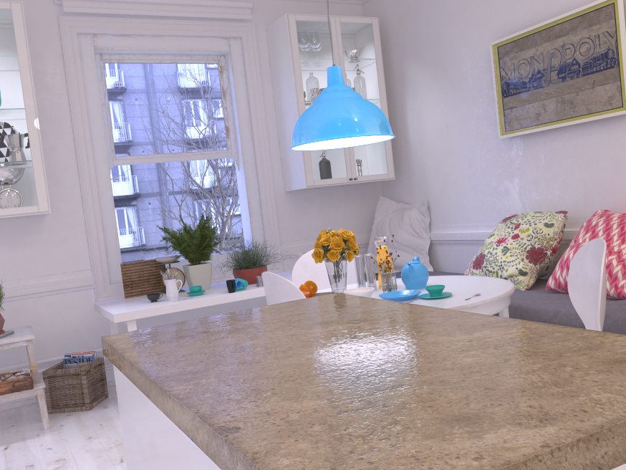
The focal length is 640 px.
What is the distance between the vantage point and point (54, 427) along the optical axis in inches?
144

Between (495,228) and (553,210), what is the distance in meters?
0.37

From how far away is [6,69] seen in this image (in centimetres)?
390

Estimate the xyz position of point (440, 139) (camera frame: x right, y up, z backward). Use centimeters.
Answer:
(97, 73, -482)

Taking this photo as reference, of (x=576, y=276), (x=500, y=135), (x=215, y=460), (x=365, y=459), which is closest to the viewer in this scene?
(x=365, y=459)

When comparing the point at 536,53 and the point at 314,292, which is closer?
the point at 314,292

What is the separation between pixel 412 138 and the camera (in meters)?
5.12

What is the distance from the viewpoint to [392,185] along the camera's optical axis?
5457 millimetres

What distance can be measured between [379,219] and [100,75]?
96.2 inches

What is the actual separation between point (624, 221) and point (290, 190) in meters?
2.61

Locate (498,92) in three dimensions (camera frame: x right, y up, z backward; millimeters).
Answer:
(1214, 933, -4136)

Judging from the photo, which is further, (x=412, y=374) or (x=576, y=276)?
(x=576, y=276)

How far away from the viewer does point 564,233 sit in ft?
12.6

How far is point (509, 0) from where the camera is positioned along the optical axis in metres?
4.05

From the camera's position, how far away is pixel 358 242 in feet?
17.9

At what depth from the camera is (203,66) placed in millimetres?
5020

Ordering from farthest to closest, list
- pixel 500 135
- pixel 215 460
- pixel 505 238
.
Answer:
pixel 500 135 > pixel 505 238 > pixel 215 460

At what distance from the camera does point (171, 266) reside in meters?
4.78

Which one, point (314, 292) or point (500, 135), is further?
point (500, 135)

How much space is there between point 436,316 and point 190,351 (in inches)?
19.9

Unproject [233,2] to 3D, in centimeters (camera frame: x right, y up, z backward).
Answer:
(-61, 177, -485)

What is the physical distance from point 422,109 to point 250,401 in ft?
14.3

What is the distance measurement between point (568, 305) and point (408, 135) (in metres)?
2.46
